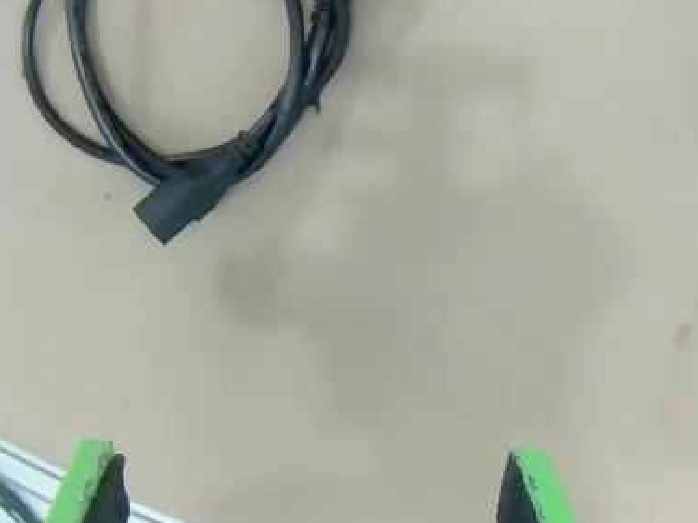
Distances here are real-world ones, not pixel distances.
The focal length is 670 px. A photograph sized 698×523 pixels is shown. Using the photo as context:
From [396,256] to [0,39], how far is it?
23.9 centimetres

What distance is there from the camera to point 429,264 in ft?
1.000

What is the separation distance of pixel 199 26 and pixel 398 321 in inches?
6.58

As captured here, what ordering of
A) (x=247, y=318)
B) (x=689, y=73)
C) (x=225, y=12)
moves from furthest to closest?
(x=247, y=318), (x=225, y=12), (x=689, y=73)

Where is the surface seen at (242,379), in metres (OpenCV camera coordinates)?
(-0.053, 0.058, 0.327)

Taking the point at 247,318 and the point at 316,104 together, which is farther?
the point at 247,318

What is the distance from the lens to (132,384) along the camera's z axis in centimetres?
33.7

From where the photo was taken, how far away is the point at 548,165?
0.289 meters

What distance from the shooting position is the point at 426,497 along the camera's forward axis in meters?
0.325

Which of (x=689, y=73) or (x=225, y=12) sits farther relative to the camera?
(x=225, y=12)

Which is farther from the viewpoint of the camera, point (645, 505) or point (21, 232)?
point (21, 232)

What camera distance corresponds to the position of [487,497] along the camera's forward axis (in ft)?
1.051

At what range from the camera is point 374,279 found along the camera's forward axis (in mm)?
309

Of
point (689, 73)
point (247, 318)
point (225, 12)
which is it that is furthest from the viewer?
point (247, 318)

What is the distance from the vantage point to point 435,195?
0.981ft

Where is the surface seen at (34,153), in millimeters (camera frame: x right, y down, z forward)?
(-164, -57, 323)

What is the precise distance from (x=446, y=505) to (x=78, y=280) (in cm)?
22.0

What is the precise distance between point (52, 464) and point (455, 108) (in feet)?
0.960

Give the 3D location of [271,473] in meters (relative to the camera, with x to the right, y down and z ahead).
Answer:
(-0.041, 0.109, 0.335)

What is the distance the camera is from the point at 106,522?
4.61 inches

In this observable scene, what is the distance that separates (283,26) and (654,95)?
0.561ft

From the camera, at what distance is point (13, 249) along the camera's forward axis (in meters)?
0.335

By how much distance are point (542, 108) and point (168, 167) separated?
0.561 ft
